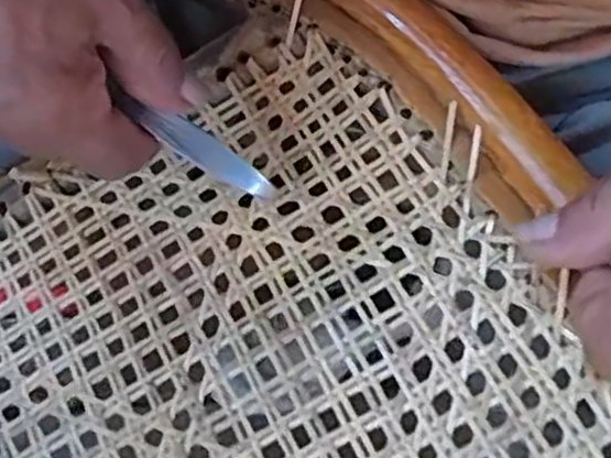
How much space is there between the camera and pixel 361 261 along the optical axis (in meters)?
0.273

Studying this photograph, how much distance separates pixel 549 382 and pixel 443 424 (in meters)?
0.039

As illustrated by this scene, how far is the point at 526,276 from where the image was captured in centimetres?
26.0

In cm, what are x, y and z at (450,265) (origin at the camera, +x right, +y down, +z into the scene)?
(5.3, 1.3, 26.6)

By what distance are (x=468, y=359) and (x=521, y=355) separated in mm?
18

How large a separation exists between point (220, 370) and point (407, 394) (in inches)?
2.81

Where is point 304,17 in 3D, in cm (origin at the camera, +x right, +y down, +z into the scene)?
(0.0, -9.1, 28.9)

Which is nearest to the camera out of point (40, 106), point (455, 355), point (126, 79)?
point (40, 106)

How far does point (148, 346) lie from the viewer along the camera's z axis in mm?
285

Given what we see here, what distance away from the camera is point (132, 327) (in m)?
0.287

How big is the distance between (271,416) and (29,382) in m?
0.107

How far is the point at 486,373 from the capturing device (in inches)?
10.09

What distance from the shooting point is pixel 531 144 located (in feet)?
0.882

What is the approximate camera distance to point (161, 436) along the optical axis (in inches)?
10.93

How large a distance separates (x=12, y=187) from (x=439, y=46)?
0.197m

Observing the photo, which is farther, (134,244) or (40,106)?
(134,244)

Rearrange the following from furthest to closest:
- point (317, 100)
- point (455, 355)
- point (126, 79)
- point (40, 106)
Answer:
point (317, 100)
point (455, 355)
point (126, 79)
point (40, 106)

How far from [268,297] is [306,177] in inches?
1.98

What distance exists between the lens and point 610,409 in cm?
24.5

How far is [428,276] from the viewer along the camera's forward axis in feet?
0.876

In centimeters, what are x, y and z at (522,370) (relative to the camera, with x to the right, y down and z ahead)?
(7.4, 4.8, 25.4)

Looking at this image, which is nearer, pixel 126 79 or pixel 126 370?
pixel 126 79

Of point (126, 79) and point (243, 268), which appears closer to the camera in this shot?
point (126, 79)
